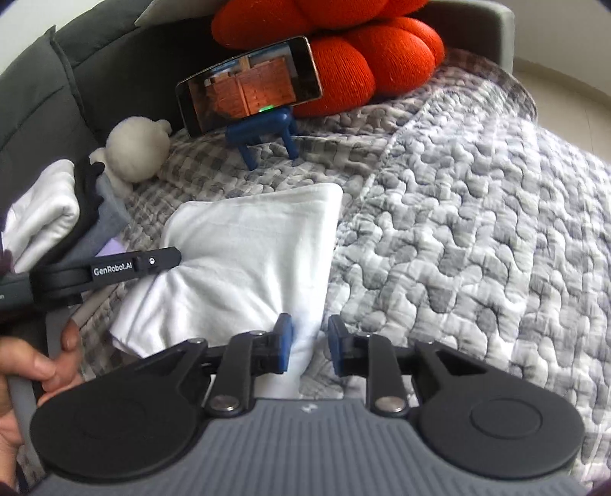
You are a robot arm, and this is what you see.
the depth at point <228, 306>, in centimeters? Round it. ~18 centimeters
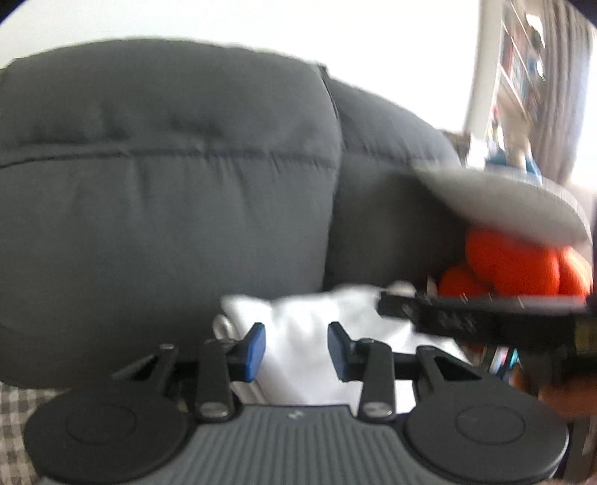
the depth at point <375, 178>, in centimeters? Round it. ~49 centimeters
